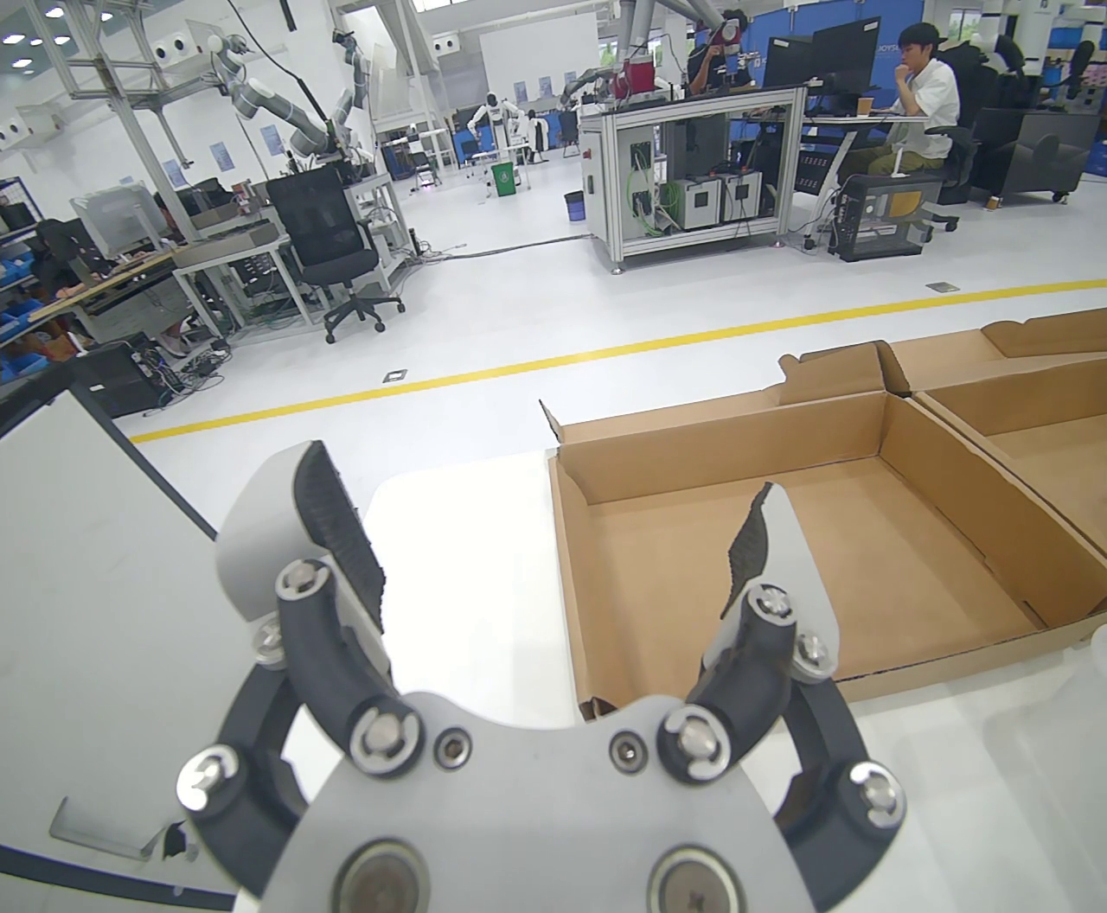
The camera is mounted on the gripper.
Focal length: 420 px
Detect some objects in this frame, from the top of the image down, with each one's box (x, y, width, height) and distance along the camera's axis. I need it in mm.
1. whiteboard: [480, 12, 119, 90]; 4756 mm
2. black computer monitor: [811, 16, 70, 80]; 2073 mm
3. black computer monitor: [762, 35, 53, 52]; 2367 mm
4. black office chair: [925, 126, 54, 106]; 2568 mm
5. black office chair: [410, 150, 33, 43]; 5874 mm
6. green bin: [491, 162, 25, 35]; 5497 mm
7. black office chair: [267, 166, 139, 177]; 2801 mm
8. black computer tower: [830, 174, 113, 88]; 2390 mm
9. blue bin: [565, 191, 20, 31]; 4067 mm
10. black computer tower: [67, 341, 105, 77]; 2514 mm
11. open cardboard box: [547, 345, 560, 372]; 296 mm

